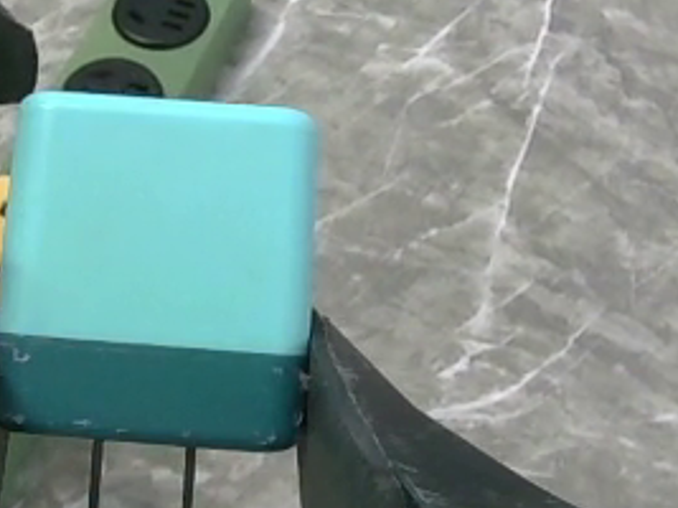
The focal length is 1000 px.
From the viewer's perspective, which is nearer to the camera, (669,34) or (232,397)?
(232,397)

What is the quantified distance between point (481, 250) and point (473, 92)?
73 millimetres

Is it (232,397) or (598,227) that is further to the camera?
(598,227)

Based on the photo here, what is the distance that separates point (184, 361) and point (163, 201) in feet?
0.066

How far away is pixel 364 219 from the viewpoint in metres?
0.366

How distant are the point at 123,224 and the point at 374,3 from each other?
320mm

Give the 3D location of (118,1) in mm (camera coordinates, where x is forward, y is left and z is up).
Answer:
(364, 83, 95)

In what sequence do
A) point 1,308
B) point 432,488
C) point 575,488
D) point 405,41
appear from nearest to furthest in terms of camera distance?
point 432,488
point 1,308
point 575,488
point 405,41

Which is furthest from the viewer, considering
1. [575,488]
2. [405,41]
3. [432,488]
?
[405,41]

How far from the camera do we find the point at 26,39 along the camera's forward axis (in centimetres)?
17.3

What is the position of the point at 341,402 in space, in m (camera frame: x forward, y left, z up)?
(0.110, 0.000, -0.016)

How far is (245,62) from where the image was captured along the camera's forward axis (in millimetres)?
398

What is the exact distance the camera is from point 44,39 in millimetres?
392

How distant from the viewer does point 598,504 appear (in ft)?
1.057

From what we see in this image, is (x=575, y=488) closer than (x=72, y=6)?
Yes

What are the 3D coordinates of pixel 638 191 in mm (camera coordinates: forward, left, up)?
(388, -108, 23)

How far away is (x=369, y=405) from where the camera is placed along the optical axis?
10.9 centimetres

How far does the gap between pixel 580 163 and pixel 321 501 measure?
296 mm

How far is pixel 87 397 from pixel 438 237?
0.829ft

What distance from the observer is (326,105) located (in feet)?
1.286

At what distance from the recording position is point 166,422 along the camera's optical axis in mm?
125

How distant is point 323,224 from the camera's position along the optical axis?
1.188ft

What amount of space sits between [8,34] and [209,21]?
0.667 ft
